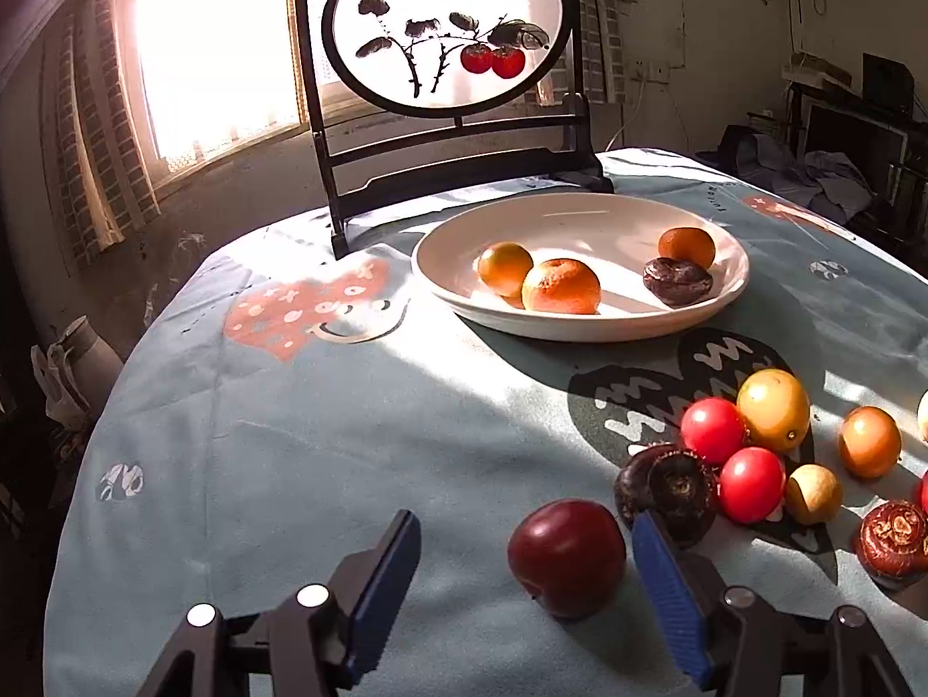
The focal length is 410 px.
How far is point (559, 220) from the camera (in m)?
0.375
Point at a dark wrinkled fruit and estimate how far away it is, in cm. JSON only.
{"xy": [679, 283], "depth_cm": 24.3}
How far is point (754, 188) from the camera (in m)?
0.513
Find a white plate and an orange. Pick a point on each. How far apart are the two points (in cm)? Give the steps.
White plate: at (612, 231), depth ~ 36.1 cm
Orange: at (557, 286), depth ~ 21.7 cm
Difference in the image plane ~ 12.2 cm
Depth difference = 36.1 - 21.7 = 14.4 cm
Straight-line distance = sqrt(difference in the image plane**2 + depth difference**2) = sqrt(12.2**2 + 14.4**2) = 18.9 cm
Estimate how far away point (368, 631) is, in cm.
6.9
